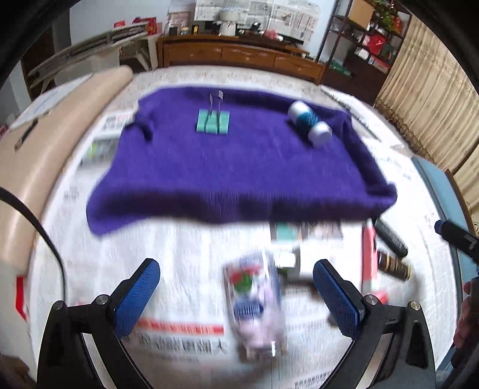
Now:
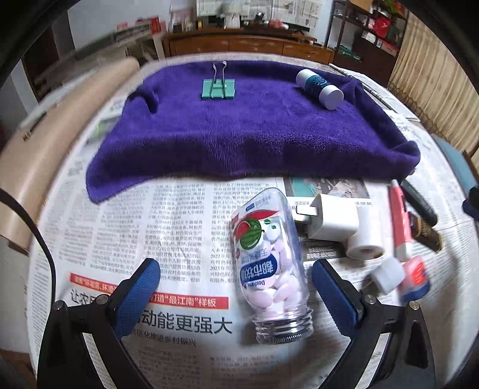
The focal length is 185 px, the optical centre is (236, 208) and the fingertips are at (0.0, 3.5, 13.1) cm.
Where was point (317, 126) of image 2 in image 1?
[304, 170]
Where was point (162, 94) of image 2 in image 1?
[158, 122]
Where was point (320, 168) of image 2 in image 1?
[302, 216]
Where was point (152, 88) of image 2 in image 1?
[149, 115]
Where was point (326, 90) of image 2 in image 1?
[315, 130]
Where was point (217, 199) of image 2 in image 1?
[213, 243]
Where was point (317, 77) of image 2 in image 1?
[308, 115]
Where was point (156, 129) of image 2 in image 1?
[154, 170]
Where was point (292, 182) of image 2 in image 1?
[277, 226]
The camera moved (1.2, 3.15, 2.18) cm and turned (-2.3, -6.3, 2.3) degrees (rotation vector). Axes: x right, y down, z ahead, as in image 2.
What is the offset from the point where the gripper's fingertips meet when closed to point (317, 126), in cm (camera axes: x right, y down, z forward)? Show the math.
In image 1: (304, 170)
Lens distortion: too large to triangulate
Depth by eye ≈ 18.2 cm
Right of the camera ≈ 9.3 cm
Down from the camera ≈ -9.4 cm
From the fingertips = (right, down, depth) - fingertips = (9.3, -9.4, 18.2) - (0.0, 3.5, 13.1) = (9.3, -12.9, 5.1) cm
If I closed now, would that point be between the fingertips? no
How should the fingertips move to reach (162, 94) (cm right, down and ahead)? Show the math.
In image 1: (158, 122)
Lens distortion: too large to triangulate
Depth by eye ≈ 20.3 cm
Right of the camera ≈ -10.1 cm
Down from the camera ≈ -15.6 cm
From the fingertips = (right, down, depth) - fingertips = (-10.1, -15.6, 20.3) - (0.0, 3.5, 13.1) = (-10.1, -19.1, 7.2) cm
If I closed now, would that point be between the fingertips? no
